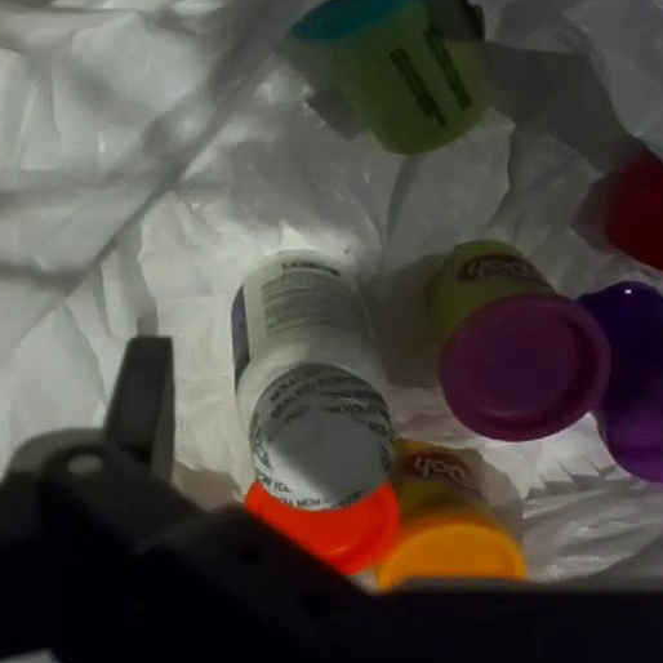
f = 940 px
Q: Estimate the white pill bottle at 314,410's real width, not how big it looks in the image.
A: Roughly 4.3 centimeters
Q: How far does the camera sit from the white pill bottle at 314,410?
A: Roughly 25.6 centimeters
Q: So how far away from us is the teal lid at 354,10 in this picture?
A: Roughly 24.3 centimeters
